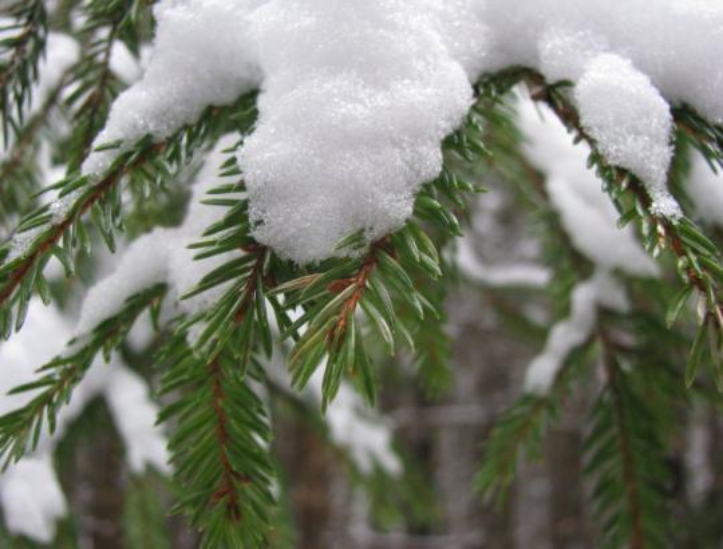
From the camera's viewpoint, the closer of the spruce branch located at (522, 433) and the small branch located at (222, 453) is the small branch.
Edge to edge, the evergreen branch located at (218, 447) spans 1 inch.
